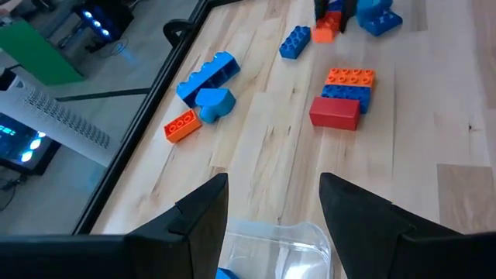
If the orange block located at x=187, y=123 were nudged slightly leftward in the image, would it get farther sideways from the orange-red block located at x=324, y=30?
Yes.

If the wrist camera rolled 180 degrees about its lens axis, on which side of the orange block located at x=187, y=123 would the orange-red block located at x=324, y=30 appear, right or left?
Left.

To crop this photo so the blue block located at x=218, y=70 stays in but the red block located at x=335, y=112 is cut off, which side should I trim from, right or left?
Right.

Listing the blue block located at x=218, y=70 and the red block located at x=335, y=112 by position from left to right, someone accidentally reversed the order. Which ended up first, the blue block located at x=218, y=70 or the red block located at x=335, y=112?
The red block.

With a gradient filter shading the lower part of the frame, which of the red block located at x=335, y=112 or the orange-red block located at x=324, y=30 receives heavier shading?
The red block.

